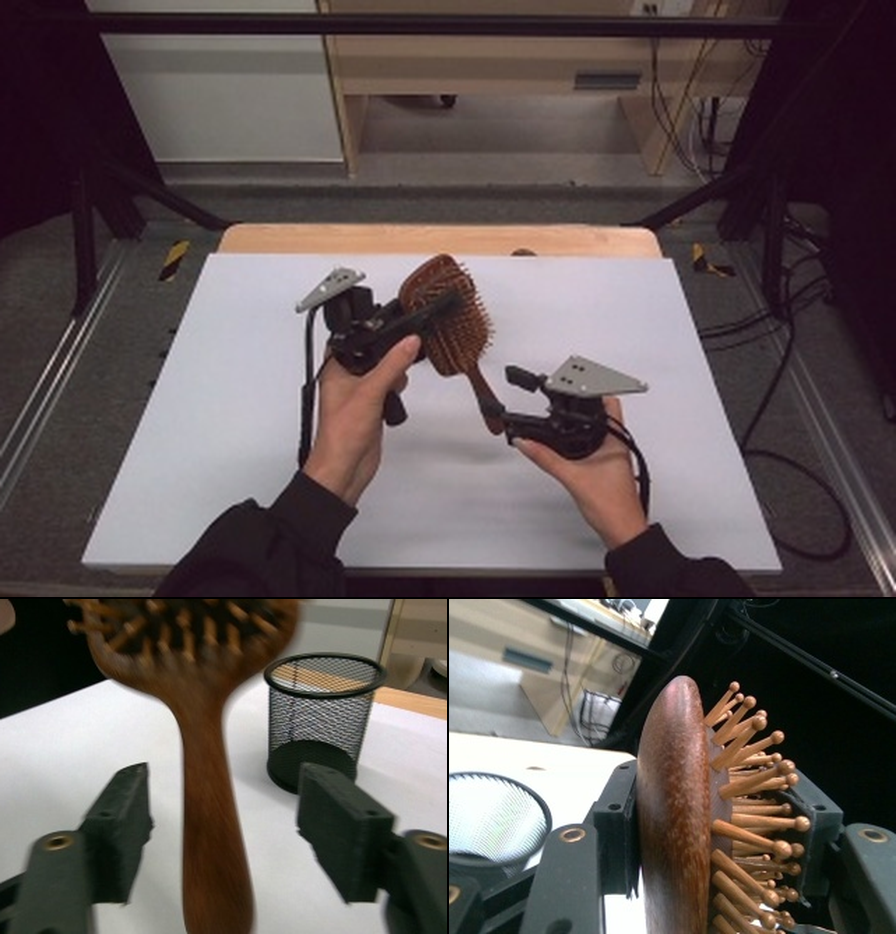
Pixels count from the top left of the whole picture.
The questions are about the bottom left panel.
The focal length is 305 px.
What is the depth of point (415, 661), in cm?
156.6
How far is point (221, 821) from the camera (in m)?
0.103
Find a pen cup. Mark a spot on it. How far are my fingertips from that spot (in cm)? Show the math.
Where the fingertips would meet: at (223, 784), depth ≈ 11.2 cm
Pen cup: at (321, 718), depth ≈ 22.2 cm
Forward = object depth - fingertip depth = 22.2 - 11.2 = 11.0 cm
Right of the fingertips ≈ 8.1 cm
Down from the fingertips ≈ -4.2 cm
Straight-line distance = √(forward² + right² + down²) = √(11.0² + 8.1² + (-4.2)²) = 14.3 cm
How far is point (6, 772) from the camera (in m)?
0.349
